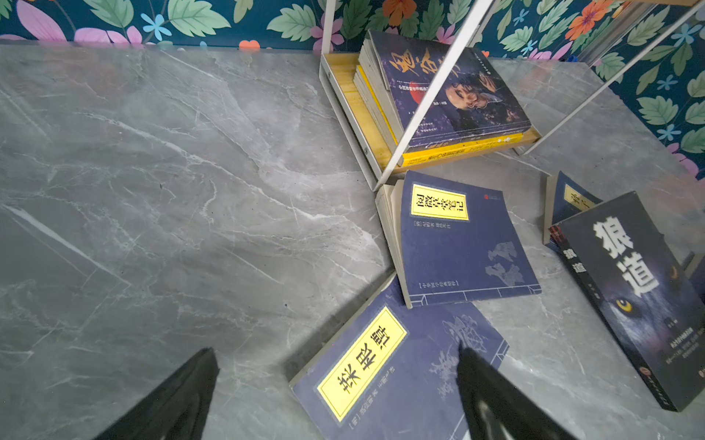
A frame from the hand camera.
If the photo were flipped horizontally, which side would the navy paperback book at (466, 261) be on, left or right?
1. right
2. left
2. left
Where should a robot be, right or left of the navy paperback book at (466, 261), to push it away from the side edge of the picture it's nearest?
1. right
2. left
1. right
